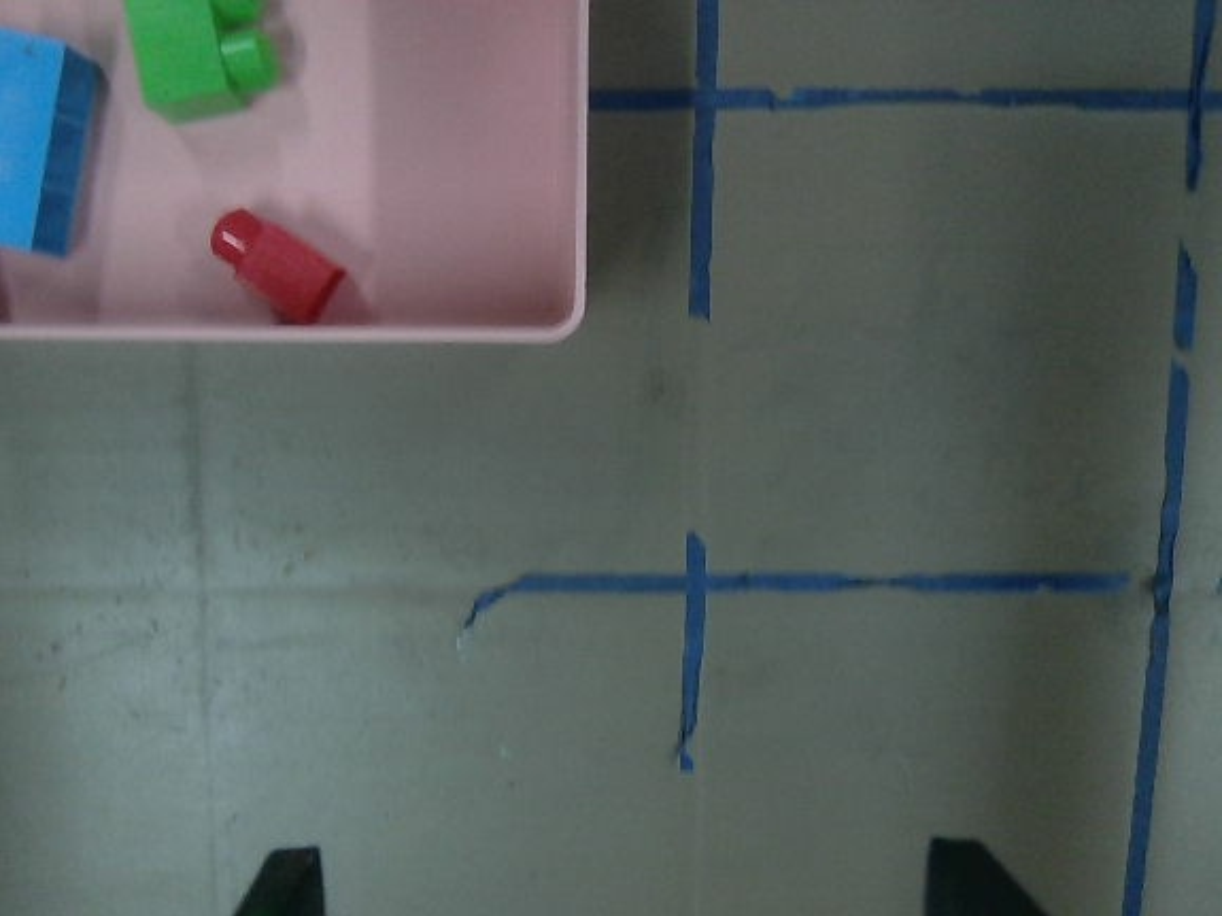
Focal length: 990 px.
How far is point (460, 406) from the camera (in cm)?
49.2
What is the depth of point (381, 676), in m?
0.512
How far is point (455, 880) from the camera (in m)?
0.528
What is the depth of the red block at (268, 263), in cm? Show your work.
Physical span ≈ 5.8 cm
Endpoints: (217, 226), (325, 304)
Span in the image = √((325 − 217)² + (304 − 226)²) = 133 px
Distance from the camera = focal length × physical span ÷ span in the image = 990 × 5.8 ÷ 133 = 43.2 cm
